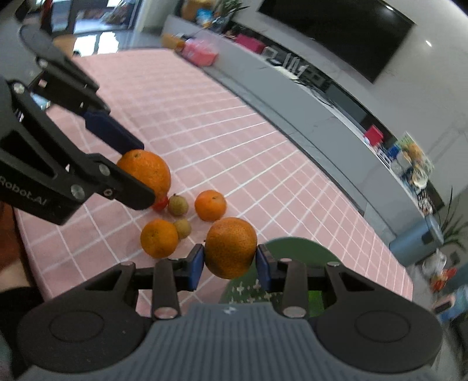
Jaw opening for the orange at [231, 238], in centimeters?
3.3 cm
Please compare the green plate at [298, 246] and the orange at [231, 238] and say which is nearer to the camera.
The orange
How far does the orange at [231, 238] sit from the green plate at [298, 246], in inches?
5.7 in
